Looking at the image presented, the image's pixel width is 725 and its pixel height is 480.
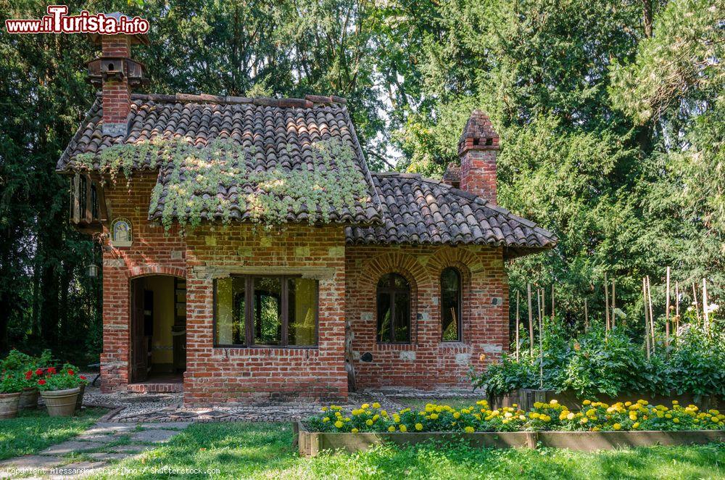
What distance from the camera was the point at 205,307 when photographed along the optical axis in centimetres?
1010

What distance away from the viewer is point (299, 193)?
31.8 feet

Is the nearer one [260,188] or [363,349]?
[260,188]

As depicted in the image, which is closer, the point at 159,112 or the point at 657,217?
the point at 159,112

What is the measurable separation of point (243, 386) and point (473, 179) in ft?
22.5

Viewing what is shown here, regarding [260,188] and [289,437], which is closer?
[289,437]

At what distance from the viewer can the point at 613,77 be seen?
53.9 ft

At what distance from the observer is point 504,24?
19.9 meters

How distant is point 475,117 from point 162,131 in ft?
22.5

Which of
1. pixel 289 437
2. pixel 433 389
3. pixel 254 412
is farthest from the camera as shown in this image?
pixel 433 389

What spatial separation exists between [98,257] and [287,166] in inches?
404

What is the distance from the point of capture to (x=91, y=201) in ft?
37.2

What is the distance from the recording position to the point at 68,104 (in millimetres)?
17500

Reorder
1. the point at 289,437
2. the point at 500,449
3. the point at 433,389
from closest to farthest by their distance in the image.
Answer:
the point at 500,449, the point at 289,437, the point at 433,389

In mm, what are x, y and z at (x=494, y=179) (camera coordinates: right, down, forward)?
(3008, -1376, 13336)

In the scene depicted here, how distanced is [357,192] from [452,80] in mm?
13889

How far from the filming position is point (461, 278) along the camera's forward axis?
41.0ft

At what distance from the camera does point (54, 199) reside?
16859mm

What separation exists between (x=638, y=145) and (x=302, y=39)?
12.8 metres

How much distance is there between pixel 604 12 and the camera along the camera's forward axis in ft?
64.3

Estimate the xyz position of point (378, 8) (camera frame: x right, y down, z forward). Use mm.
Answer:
(699, -9922, 25125)

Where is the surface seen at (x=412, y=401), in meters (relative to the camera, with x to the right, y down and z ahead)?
(0.91, 2.97, 10.80)

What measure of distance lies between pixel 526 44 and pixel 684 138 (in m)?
5.93
